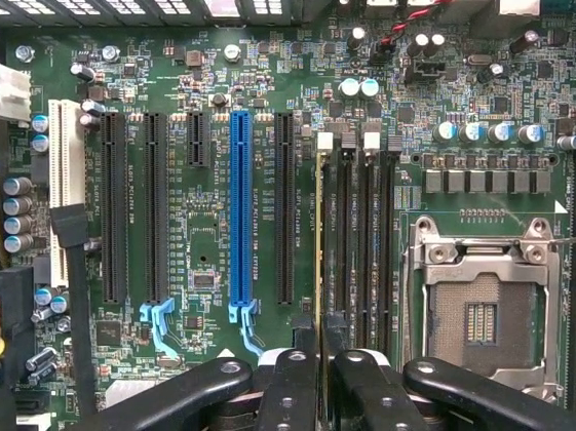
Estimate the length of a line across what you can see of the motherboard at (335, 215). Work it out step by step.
True span ≈ 26.8 cm
Endpoints: (15, 229), (573, 206)
Apparent span = sqrt((573 - 15)^2 + (229 - 206)^2) = 558 px
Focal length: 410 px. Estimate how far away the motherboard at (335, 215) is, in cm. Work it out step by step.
Distance = focal length * true span / apparent span = 410 * 26.8 / 558 = 19.7 cm
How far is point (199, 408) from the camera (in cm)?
8.3
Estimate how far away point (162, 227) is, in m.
0.193
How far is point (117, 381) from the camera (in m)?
0.197
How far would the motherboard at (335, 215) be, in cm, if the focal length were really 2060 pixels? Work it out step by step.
Distance = focal length * true span / apparent span = 2060 * 26.8 / 558 = 98.9 cm
